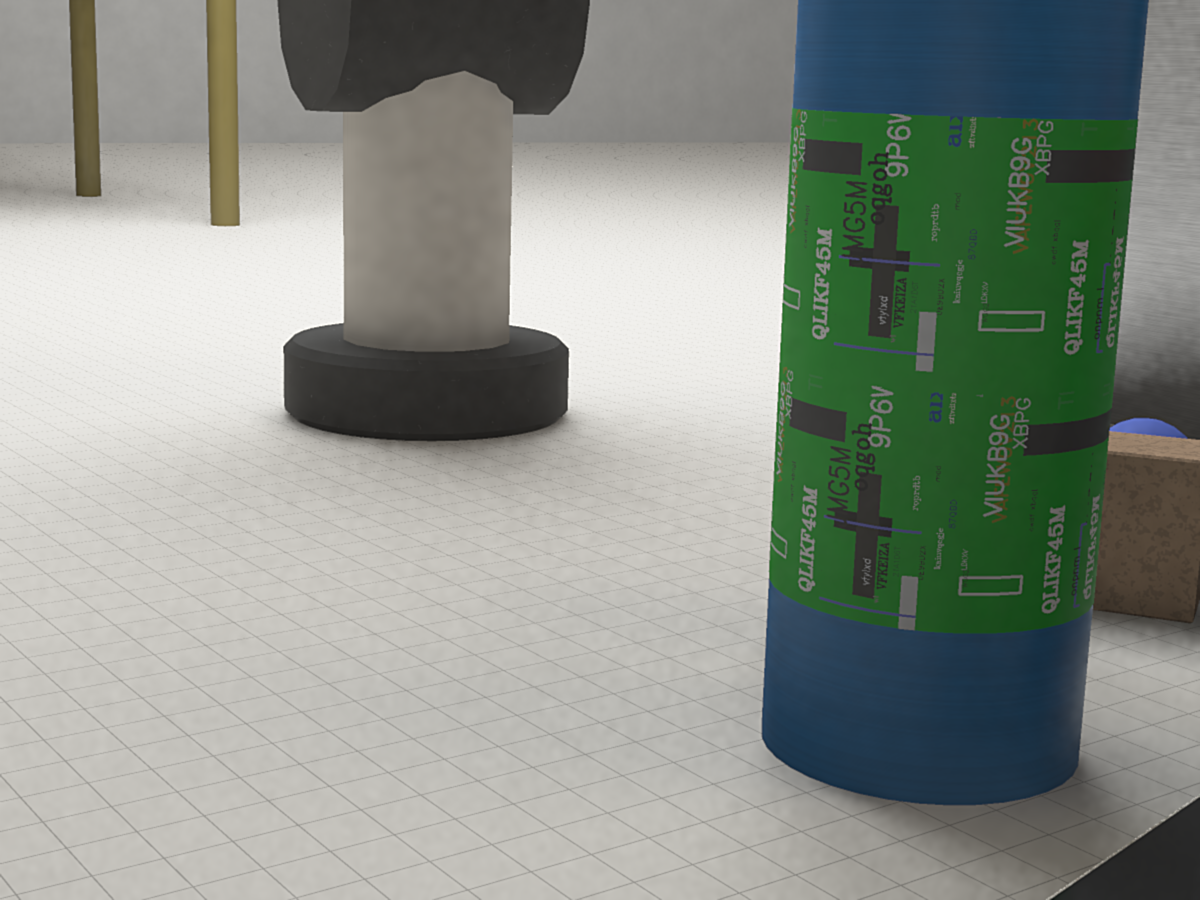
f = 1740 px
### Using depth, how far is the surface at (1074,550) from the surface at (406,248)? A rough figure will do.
43 cm

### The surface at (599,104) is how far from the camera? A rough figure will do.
380 cm

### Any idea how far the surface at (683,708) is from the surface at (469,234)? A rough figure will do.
36 cm

